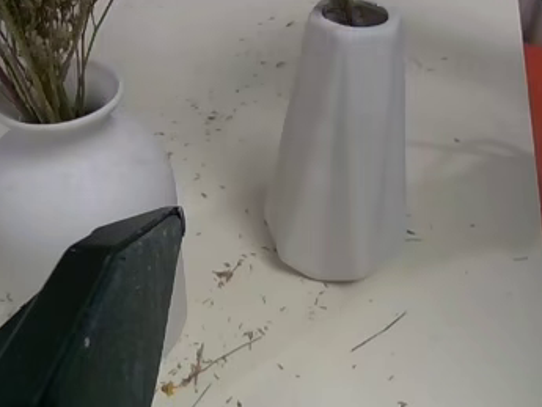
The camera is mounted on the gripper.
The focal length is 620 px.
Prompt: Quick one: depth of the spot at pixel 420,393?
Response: 282 mm, roughly.

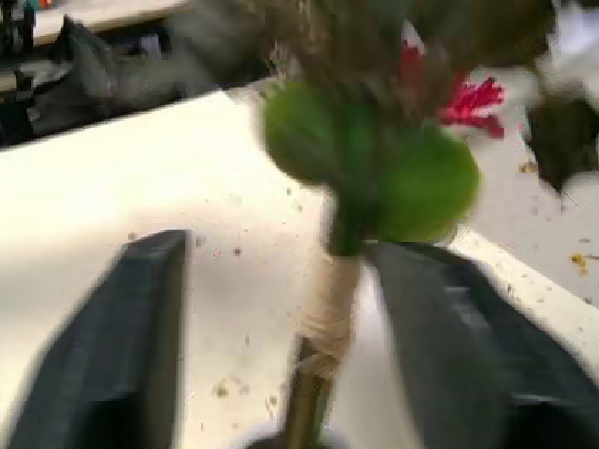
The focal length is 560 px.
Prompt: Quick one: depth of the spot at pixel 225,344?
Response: 372 mm, roughly.

